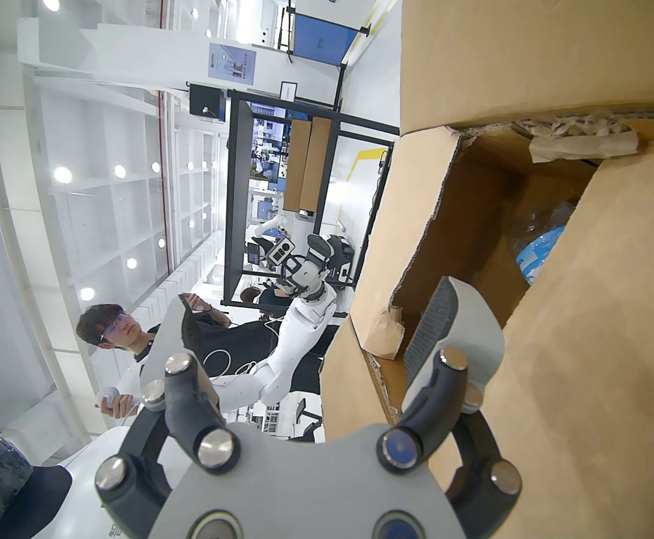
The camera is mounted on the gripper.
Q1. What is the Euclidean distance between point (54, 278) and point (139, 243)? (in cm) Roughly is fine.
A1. approximately 163 cm

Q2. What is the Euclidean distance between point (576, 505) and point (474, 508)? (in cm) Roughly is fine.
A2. approximately 7 cm

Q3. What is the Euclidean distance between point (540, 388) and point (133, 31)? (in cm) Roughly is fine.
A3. approximately 469 cm

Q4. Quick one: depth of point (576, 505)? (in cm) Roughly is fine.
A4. approximately 8 cm

